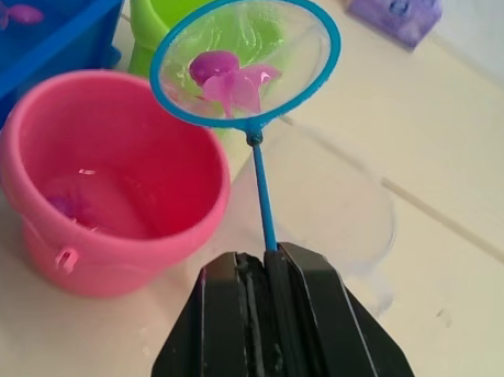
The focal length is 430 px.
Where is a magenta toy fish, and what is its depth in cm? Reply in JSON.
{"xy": [226, 83], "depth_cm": 18.1}
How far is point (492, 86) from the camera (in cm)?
66.2
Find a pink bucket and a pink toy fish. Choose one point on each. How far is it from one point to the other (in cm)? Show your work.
Pink bucket: pixel (116, 185), depth ~ 27.7 cm
Pink toy fish: pixel (24, 14), depth ~ 32.7 cm
Gap across the image ~ 16.2 cm
Depth gap = 32.7 - 27.7 = 5.0 cm
Straight-line distance = sqrt(gap across the image**2 + depth gap**2) = sqrt(16.2**2 + 5.0**2) = 17.0 cm
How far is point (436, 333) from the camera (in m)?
0.347
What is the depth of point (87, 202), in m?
0.265
